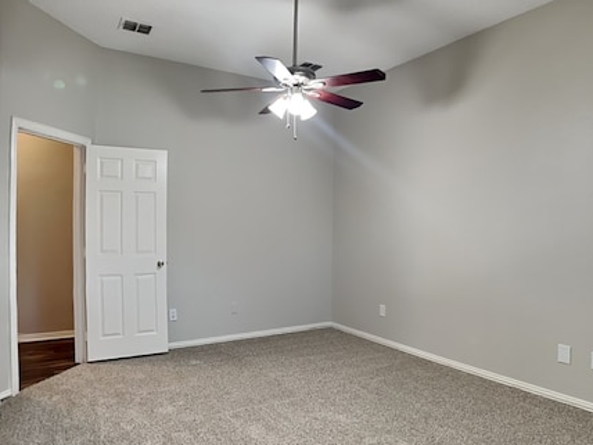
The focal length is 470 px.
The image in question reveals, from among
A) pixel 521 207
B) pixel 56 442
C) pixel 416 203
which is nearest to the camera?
pixel 56 442

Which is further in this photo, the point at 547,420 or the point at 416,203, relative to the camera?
the point at 416,203

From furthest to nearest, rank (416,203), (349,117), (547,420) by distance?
(349,117) → (416,203) → (547,420)

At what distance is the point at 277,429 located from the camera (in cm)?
293

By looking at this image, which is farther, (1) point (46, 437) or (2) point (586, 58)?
(2) point (586, 58)

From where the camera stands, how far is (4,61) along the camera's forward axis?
3413 millimetres

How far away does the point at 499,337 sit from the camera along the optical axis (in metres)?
4.00

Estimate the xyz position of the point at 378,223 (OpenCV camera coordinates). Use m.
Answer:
(0.90, 0.02, 5.22)

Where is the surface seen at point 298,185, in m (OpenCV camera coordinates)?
(0.02, -0.45, 5.72)

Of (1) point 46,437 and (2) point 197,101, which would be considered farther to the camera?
(2) point 197,101

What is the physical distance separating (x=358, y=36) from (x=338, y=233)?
2.34 meters

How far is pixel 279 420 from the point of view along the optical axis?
3.06m

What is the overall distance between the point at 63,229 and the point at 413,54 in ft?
14.2

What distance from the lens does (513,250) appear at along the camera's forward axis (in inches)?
155

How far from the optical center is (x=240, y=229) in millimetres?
5310

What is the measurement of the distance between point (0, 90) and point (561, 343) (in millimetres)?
4500

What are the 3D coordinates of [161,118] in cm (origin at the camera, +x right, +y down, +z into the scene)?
(-139, -106, 483)

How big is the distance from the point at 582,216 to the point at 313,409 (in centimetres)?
236

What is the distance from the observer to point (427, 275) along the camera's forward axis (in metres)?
4.66

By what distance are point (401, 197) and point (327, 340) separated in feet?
5.75

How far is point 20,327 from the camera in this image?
5.19 m

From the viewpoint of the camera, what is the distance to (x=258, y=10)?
3.82m

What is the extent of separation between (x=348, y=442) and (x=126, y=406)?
5.16 feet
